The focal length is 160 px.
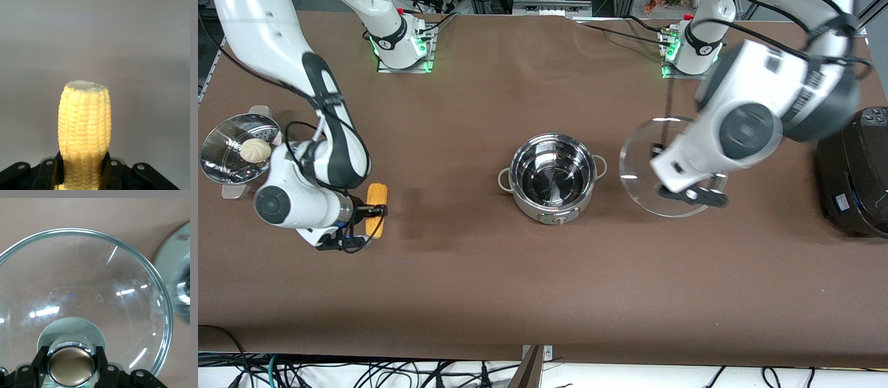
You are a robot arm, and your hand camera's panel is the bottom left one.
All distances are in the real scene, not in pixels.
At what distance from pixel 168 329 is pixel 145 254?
27.6 cm

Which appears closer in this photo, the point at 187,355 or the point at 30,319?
the point at 30,319

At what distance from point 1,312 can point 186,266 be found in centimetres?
33.3

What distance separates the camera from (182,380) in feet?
2.15

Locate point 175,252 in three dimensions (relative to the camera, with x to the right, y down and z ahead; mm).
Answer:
(164, -82, 338)

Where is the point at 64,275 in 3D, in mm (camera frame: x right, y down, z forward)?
(-42, -24, 211)

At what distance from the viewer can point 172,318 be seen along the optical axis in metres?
0.21

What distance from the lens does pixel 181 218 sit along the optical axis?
15.91 inches

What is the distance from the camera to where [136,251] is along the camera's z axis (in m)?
0.20

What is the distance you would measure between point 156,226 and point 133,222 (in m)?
0.06

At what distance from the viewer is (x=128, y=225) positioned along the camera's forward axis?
1.333 feet

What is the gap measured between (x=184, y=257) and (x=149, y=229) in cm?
14.0

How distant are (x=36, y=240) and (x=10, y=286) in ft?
0.22

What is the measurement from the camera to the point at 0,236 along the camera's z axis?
0.41 metres

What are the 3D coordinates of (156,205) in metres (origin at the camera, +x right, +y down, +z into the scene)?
(0.146, -0.206, 0.390)

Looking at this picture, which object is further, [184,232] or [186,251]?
[184,232]

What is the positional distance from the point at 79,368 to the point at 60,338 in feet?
0.10

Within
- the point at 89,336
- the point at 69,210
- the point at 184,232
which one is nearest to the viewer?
the point at 89,336

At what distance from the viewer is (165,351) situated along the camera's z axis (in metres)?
0.20

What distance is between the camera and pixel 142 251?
0.43 metres

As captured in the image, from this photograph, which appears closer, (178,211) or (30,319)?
(30,319)

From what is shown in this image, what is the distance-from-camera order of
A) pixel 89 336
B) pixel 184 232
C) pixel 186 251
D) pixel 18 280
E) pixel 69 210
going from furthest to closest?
pixel 69 210 > pixel 184 232 > pixel 186 251 > pixel 18 280 > pixel 89 336

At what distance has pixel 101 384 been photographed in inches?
3.58
